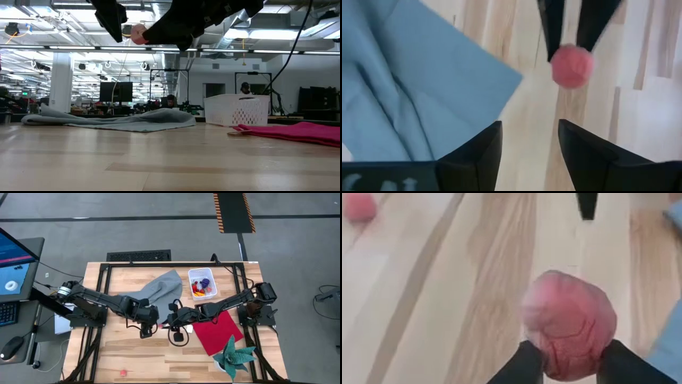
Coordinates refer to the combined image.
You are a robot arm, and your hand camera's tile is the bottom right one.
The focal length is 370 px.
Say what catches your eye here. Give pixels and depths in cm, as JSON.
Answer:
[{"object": "small pink berry", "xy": [569, 324], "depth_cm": 9.7}]

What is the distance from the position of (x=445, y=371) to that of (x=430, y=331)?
38 mm

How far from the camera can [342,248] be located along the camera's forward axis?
358 millimetres

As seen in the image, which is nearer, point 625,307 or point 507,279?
point 625,307

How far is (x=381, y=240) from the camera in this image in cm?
36.2

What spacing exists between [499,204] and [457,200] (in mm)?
46

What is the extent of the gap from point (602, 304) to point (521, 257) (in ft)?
0.797

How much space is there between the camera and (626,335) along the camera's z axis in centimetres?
28.4

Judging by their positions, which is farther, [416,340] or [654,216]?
[654,216]

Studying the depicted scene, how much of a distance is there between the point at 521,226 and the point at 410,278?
11.9 centimetres

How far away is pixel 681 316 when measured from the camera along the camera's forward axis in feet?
0.955

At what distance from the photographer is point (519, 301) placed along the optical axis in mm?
310

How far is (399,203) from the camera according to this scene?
1.306 ft

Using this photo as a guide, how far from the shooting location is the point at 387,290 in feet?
1.058

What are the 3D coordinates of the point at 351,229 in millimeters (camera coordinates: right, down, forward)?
(-159, -59, 374)

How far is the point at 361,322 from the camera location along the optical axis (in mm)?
302

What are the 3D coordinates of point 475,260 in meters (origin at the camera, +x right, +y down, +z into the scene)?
(-0.033, -0.026, 0.341)

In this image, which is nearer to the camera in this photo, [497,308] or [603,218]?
[497,308]
